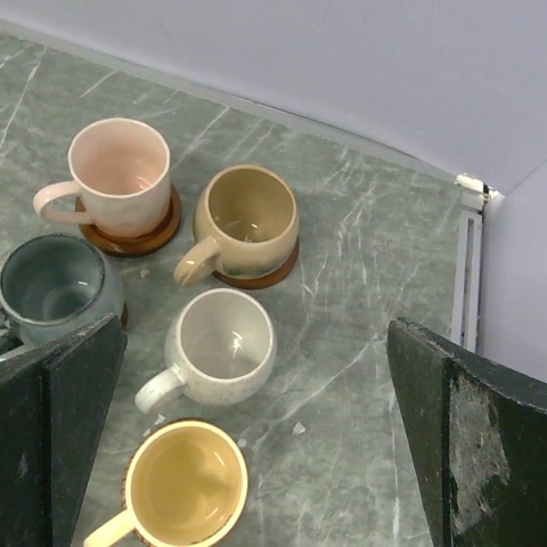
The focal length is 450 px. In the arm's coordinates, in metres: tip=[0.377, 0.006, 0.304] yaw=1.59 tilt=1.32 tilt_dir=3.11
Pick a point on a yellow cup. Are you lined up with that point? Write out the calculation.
Yellow cup: pixel (186, 483)
Going straight down, the gripper lands at: (212, 422)
Offset right in the image ≈ -0.020 m
Offset up in the image ≈ -0.052 m
Image right, in the arm's axes = (cos(yaw), sin(yaw)) = (cos(1.59), sin(1.59)) = (-0.019, 1.000)
Image up, in the arm's axes = (-sin(yaw), cos(yaw)) = (-1.000, -0.019)
Move = offset right × image right + offset up × image up = -0.020 × (-0.019, 1.000) + (-0.052) × (-1.000, -0.019) = (0.052, -0.019) m
Goal = tip + move = (0.377, 0.006) + (0.052, -0.019) = (0.429, -0.013) m
Distance to move = √(0.052² + (-0.019)²) = 0.055 m
Lined up (within 0.02 m)? 0.055 ≥ 0.02, so no
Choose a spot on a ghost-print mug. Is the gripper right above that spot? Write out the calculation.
Ghost-print mug: pixel (221, 336)
Going straight down, the gripper lands at: (212, 422)
Offset right in the image ≈ 0.003 m
Offset up in the image ≈ 0.078 m
Image right, in the arm's axes = (cos(yaw), sin(yaw)) = (cos(1.59), sin(1.59)) = (-0.019, 1.000)
Image up, in the arm's axes = (-sin(yaw), cos(yaw)) = (-1.000, -0.019)
Move = offset right × image right + offset up × image up = 0.003 × (-0.019, 1.000) + 0.078 × (-1.000, -0.019) = (-0.078, 0.002) m
Goal = tip + move = (0.377, 0.006) + (-0.078, 0.002) = (0.299, 0.008) m
Distance to move = √((-0.078)² + 0.002²) = 0.078 m
Lined up (within 0.02 m)? 0.078 ≥ 0.02, so no
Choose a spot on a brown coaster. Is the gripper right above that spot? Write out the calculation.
Brown coaster: pixel (115, 245)
Going straight down, the gripper lands at: (212, 422)
Offset right in the image ≈ -0.109 m
Offset up in the image ≈ 0.168 m
Image right, in the arm's axes = (cos(yaw), sin(yaw)) = (cos(1.59), sin(1.59)) = (-0.019, 1.000)
Image up, in the arm's axes = (-sin(yaw), cos(yaw)) = (-1.000, -0.019)
Move = offset right × image right + offset up × image up = -0.109 × (-0.019, 1.000) + 0.168 × (-1.000, -0.019) = (-0.166, -0.112) m
Goal = tip + move = (0.377, 0.006) + (-0.166, -0.112) = (0.211, -0.106) m
Distance to move = √((-0.166)² + (-0.112)²) = 0.200 m
Lined up (within 0.02 m)? 0.200 ≥ 0.02, so no
